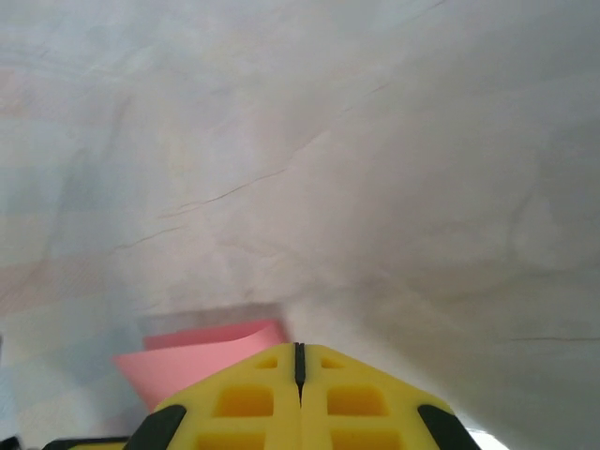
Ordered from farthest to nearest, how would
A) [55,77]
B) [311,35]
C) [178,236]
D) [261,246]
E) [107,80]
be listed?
[55,77] > [107,80] > [178,236] > [261,246] > [311,35]

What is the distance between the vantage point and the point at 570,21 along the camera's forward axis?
0.067 m

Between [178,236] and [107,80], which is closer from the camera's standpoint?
[178,236]

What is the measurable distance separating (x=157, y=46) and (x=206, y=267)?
0.089 metres

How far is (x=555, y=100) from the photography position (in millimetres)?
70

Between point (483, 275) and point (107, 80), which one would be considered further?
point (107, 80)

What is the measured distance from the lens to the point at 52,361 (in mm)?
270

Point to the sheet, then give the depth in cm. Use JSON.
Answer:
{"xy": [202, 358], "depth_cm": 14.4}

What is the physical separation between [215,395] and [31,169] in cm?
25.6

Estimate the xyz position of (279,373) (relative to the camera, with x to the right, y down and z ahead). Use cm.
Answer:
(-0.3, 3.0, 7.5)

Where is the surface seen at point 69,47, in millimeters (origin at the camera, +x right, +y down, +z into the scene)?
(-119, -94, 192)

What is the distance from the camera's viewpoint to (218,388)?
69 millimetres

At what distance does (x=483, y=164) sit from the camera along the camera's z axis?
7.9cm

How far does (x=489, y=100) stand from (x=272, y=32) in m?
0.066

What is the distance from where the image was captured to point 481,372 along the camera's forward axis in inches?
3.31

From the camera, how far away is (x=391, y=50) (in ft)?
0.288

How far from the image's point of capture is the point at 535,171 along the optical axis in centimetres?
7.3

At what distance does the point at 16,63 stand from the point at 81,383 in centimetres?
21.6
